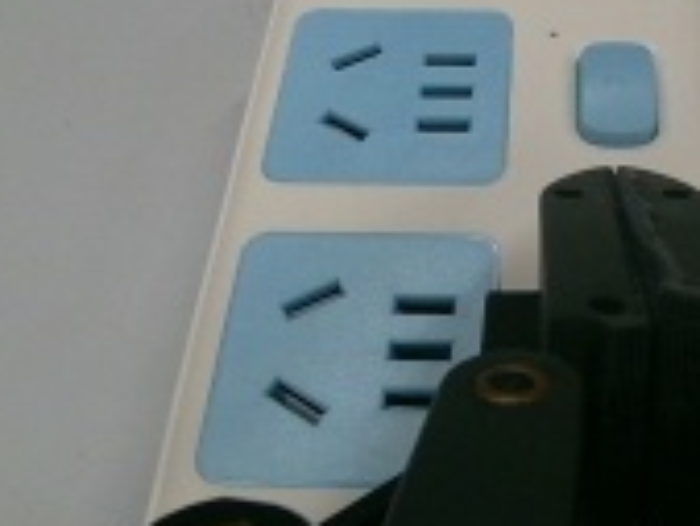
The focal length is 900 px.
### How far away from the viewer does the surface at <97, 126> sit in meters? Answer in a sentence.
The depth is 0.181 m.

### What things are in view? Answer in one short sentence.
A white power strip with blue sockets and a blue switch lies on a grey surface, with black gripper parts in front.

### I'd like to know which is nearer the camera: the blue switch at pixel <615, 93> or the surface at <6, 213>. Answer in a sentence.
The closer one is the blue switch at pixel <615, 93>.

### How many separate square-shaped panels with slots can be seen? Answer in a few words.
Two panels.

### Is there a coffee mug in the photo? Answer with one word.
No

